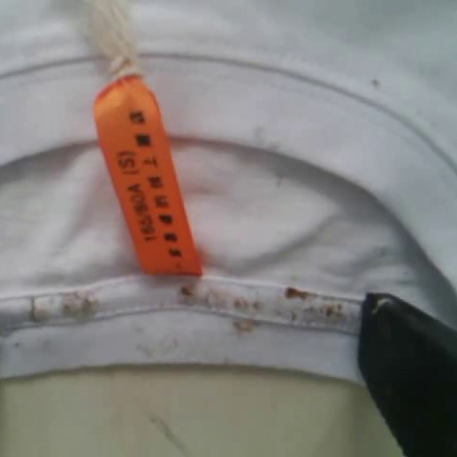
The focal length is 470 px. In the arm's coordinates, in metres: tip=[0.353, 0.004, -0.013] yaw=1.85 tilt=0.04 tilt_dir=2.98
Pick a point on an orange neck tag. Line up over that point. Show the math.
Orange neck tag: pixel (134, 142)
Spot straight below the gripper: (176, 329)
Offset right in the picture ≈ -0.008 m
Offset up in the picture ≈ 0.051 m
Picture right, in the arm's axes = (cos(yaw), sin(yaw)) = (cos(1.85), sin(1.85)) = (-0.276, 0.961)
Picture up, in the arm's axes = (-sin(yaw), cos(yaw)) = (-0.961, -0.276)
Move = offset right × picture right + offset up × picture up = -0.008 × (-0.276, 0.961) + 0.051 × (-0.961, -0.276) = (-0.047, -0.022) m
New position = tip + move = (0.353, 0.004) + (-0.047, -0.022) = (0.306, -0.018) m
Length of the move = √((-0.047)² + (-0.022)²) = 0.052 m
Lined up already (within 0.02 m)? 0.052 ≥ 0.02, so no
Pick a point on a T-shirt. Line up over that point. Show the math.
T-shirt: pixel (320, 118)
Spot straight below the gripper: (176, 329)
Offset right in the picture ≈ 0.032 m
Offset up in the picture ≈ 0.053 m
Picture right, in the arm's axes = (cos(yaw), sin(yaw)) = (cos(1.85), sin(1.85)) = (-0.276, 0.961)
Picture up, in the arm's axes = (-sin(yaw), cos(yaw)) = (-0.961, -0.276)
Move = offset right × picture right + offset up × picture up = 0.032 × (-0.276, 0.961) + 0.053 × (-0.961, -0.276) = (-0.060, 0.016) m
New position = tip + move = (0.353, 0.004) + (-0.060, 0.016) = (0.293, 0.020) m
Length of the move = √((-0.060)² + 0.016²) = 0.062 m
Lined up already (within 0.02 m)? 0.062 ≥ 0.02, so no
